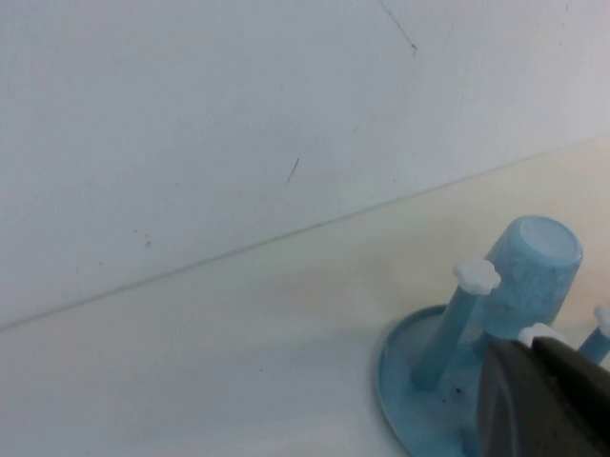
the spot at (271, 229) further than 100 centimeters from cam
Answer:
No
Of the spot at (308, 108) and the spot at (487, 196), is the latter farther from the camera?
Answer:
Yes
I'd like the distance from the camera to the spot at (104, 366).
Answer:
51.3 centimeters
